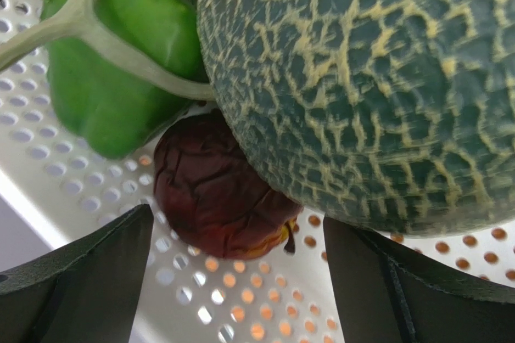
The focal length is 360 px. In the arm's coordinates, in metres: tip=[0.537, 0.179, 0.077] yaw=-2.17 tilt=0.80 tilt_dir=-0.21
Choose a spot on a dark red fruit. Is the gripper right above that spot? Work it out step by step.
Dark red fruit: pixel (218, 186)
Spot straight below the gripper: (238, 218)
Gap right in the image: about -0.004 m
Gap up in the image: about 0.016 m
Image right, in the arm's axes = (cos(yaw), sin(yaw)) = (cos(-2.17), sin(-2.17)) = (-0.564, -0.826)
Image up, in the arm's axes = (-sin(yaw), cos(yaw)) = (0.826, -0.564)
Move = gap right * image right + gap up * image up = -0.004 * (-0.564, -0.826) + 0.016 * (0.826, -0.564) = (0.015, -0.006) m
Goal = tip + move = (0.537, 0.179) + (0.015, -0.006) = (0.552, 0.173) m
Length of the move = sqrt(0.015^2 + (-0.006)^2) = 0.016 m
Lined up (within 0.02 m)? 0.016 < 0.02, so yes
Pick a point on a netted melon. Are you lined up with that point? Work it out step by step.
Netted melon: pixel (412, 95)
Spot straight below the gripper: (238, 218)
Gap right in the image: about 0.058 m
Gap up in the image: about 0.046 m
Image right, in the arm's axes = (cos(yaw), sin(yaw)) = (cos(-2.17), sin(-2.17)) = (-0.564, -0.826)
Image up, in the arm's axes = (-sin(yaw), cos(yaw)) = (0.826, -0.564)
Move = gap right * image right + gap up * image up = 0.058 * (-0.564, -0.826) + 0.046 * (0.826, -0.564) = (0.005, -0.074) m
Goal = tip + move = (0.537, 0.179) + (0.005, -0.074) = (0.542, 0.105) m
Length of the move = sqrt(0.005^2 + (-0.074)^2) = 0.074 m
Lined up (within 0.02 m)? 0.074 >= 0.02, so no
